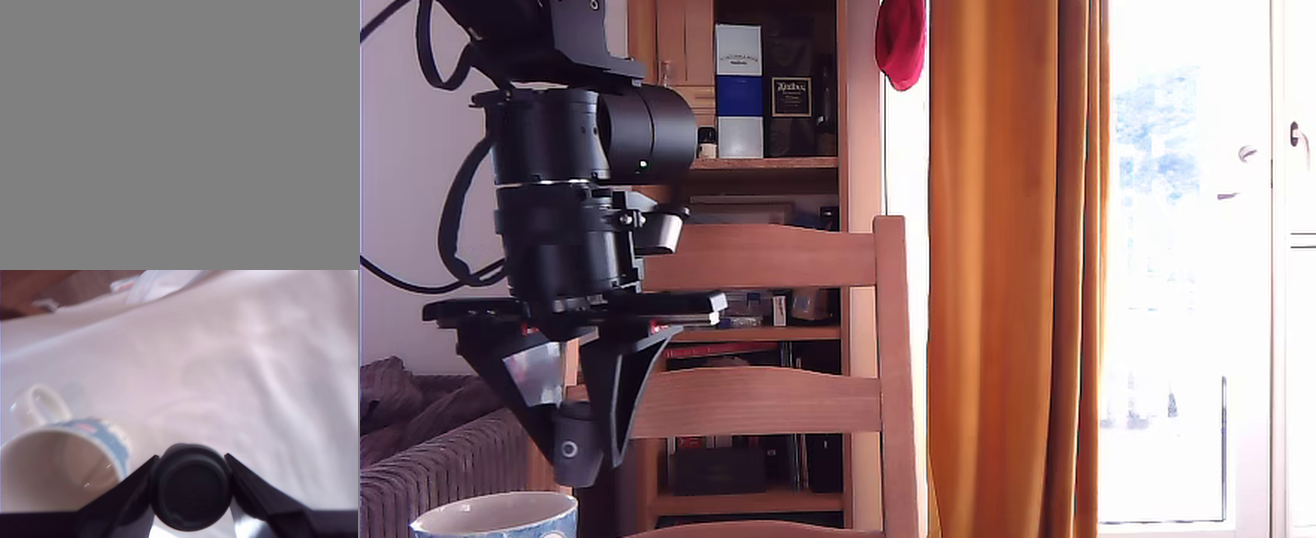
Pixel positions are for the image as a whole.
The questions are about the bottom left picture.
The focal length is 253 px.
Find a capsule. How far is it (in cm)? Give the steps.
Position in the image: (192, 486)
Endpoints: (150, 487), (231, 487)
Size in the image = 231 - 150 = 81 px
Physical size ≈ 3.2 cm
Depth = focal length · physical size / size in the image = 253 · 3.2 / 81 = 10.0 cm
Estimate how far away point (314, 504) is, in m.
0.26
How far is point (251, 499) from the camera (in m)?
0.09
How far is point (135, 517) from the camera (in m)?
0.09
